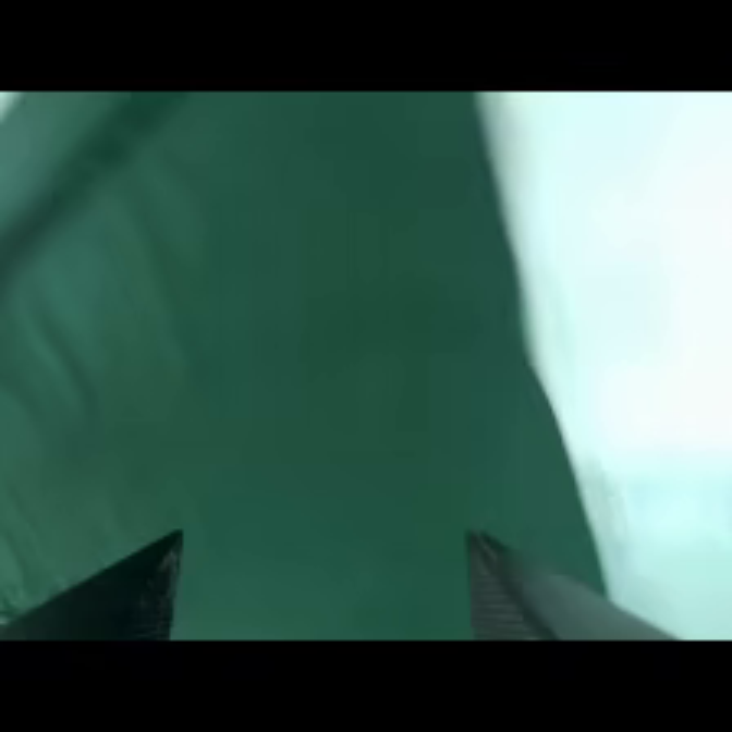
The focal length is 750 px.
- What depth would a depth sensor at the camera report for the spot at pixel (609, 485)? No need to be exact.
- 28 centimeters.
- Roughly how far is the spot at pixel (609, 485) from the spot at pixel (586, 612) in the actual scene? No need to be exact.
- 14 centimeters.
- Tell me how far into the scene the spot at pixel (586, 612) sits, measured from the camera. No need to be exact.
- 14 centimeters.
